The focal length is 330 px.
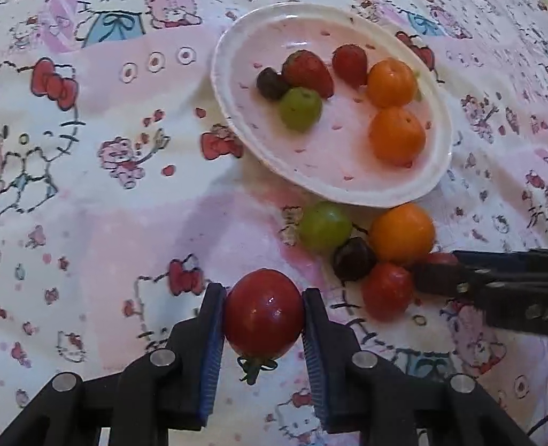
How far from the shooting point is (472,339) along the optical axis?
18.8cm

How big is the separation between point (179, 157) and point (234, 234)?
0.059 meters

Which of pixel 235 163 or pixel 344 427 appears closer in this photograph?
pixel 344 427

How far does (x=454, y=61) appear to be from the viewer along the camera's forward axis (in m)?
0.285

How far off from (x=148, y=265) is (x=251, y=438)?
10.5cm

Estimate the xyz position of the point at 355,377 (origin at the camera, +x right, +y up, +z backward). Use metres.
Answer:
(0.021, -0.039, -0.074)

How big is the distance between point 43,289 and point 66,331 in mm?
26

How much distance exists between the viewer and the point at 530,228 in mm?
238

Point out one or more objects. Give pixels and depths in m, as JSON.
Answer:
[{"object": "pink cartoon-print cloth", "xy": [73, 169], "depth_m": 0.177}, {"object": "white plate", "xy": [350, 168], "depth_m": 0.231}, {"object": "red cherry tomato", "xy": [263, 312], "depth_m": 0.104}]

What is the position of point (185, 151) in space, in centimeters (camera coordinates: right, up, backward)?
(-5.5, 4.4, -19.8)

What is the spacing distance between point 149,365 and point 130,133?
173 mm

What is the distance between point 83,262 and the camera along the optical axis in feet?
0.507

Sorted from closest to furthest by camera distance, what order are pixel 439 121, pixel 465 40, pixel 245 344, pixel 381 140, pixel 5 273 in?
pixel 245 344, pixel 5 273, pixel 381 140, pixel 439 121, pixel 465 40

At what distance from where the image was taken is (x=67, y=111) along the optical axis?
190mm

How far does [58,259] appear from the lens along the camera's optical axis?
0.490 feet

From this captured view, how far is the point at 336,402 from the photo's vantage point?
0.224 ft

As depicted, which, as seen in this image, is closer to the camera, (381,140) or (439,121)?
(381,140)

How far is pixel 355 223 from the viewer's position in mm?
198
